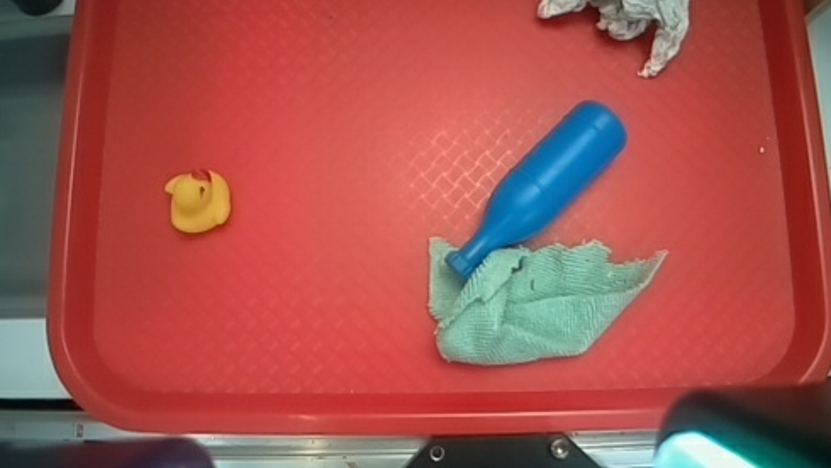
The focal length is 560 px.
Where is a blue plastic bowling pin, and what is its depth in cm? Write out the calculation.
Location: (541, 185)
Edge pixels: (456, 273), (614, 114)
Apparent size = sqrt((614 - 456)^2 + (273 - 114)^2) = 224 px
True size: about 11.4 cm
Distance from the camera = focal length * true size / apparent size = 560 * 11.4 / 224 = 28.5 cm
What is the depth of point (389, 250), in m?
0.299
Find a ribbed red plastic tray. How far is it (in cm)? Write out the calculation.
Location: (362, 38)
Edge pixels: (60, 163), (821, 155)
Apparent size = sqrt((821 - 60)^2 + (163 - 155)^2) = 761 px
True size: about 41.9 cm
Distance from the camera = focal length * true size / apparent size = 560 * 41.9 / 761 = 30.8 cm
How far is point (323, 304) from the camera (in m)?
0.296
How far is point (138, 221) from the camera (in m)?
0.300
